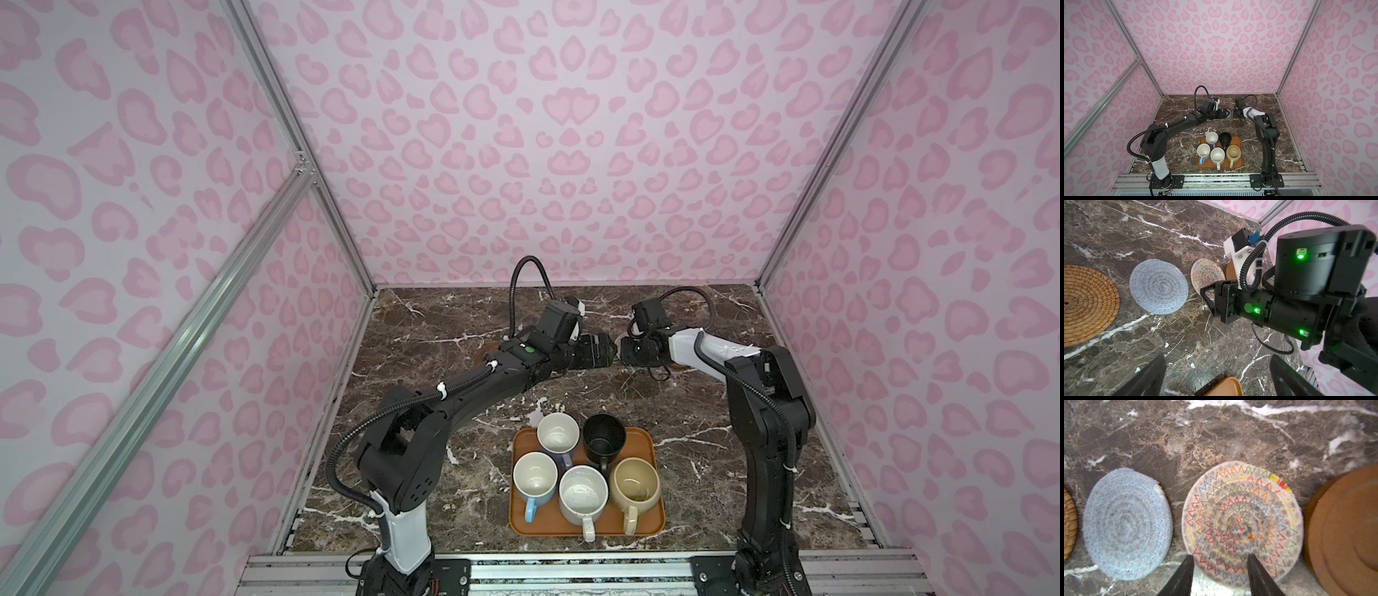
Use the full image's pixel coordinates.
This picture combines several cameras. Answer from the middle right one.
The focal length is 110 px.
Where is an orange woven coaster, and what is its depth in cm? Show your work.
Pixel: (1086, 305)
Endpoints: (1092, 269), (1092, 337)
Size in pixels = 337 - 269 = 68 px
Real size: about 9.8 cm
Depth = focal length * real size / size in pixels = 110 * 9.8 / 68 = 15.9 cm
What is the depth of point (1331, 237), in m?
0.09
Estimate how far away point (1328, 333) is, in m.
0.11
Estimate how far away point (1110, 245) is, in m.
0.19
